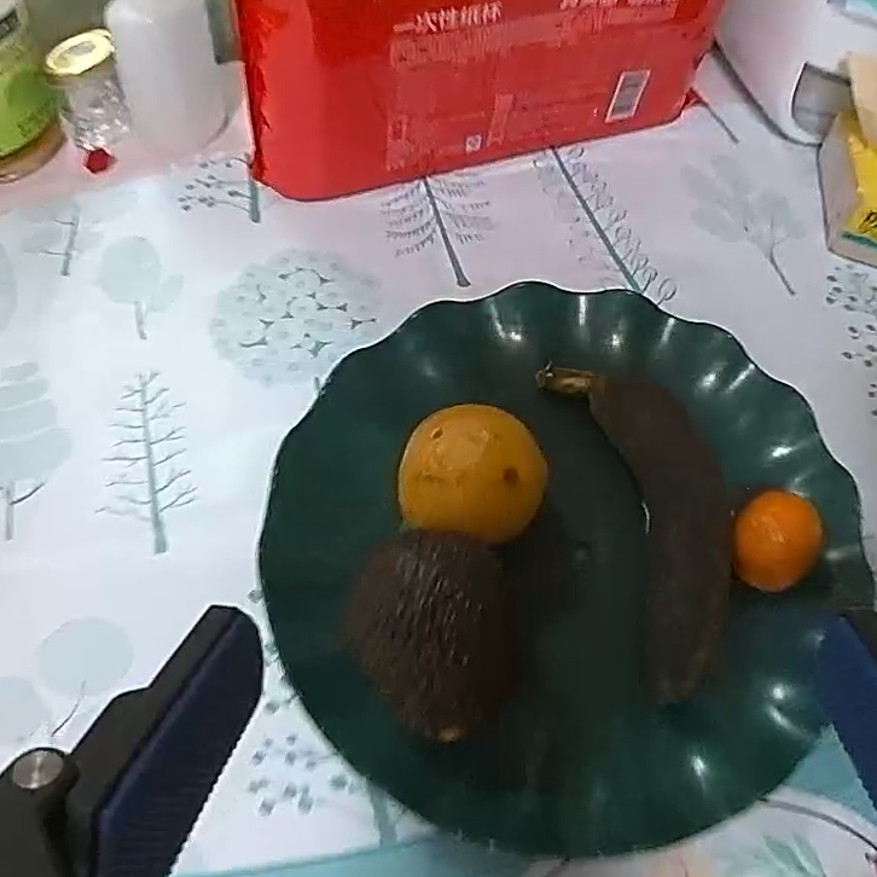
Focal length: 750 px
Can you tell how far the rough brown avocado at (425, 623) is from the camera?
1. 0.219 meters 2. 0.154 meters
1. 0.219 meters

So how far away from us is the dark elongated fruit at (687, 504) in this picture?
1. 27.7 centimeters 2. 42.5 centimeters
1. 27.7 centimeters

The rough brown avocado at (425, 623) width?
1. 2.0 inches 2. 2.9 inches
1. 2.0 inches

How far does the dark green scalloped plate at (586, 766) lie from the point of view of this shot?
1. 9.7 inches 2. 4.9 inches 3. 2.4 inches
1. 9.7 inches

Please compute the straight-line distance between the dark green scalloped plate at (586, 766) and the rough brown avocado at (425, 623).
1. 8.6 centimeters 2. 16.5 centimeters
1. 8.6 centimeters

